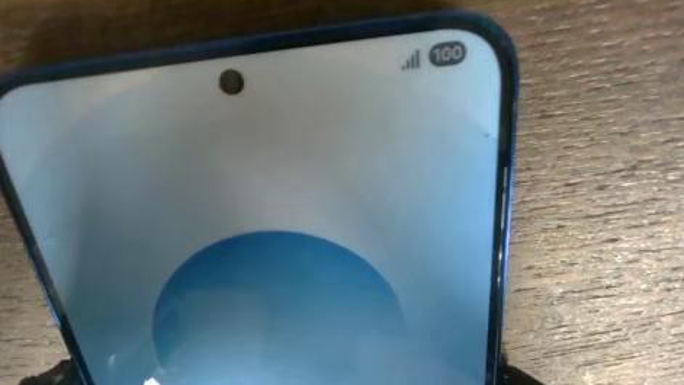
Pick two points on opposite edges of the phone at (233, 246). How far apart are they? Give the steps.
Actual size ≈ 7.6 cm
Edge pixels: (28, 246), (507, 246)
Apparent size = 507 − 28 = 479 px
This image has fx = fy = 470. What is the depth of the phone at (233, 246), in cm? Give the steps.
Distance = focal length × actual size ÷ apparent size = 470 × 7.6 ÷ 479 = 7.5 cm
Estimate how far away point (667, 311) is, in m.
0.090
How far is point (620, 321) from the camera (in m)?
0.091
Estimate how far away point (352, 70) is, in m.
0.062
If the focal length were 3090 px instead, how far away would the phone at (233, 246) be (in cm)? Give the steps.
Distance = focal length × actual size ÷ apparent size = 3090 × 7.6 ÷ 479 = 49.0 cm
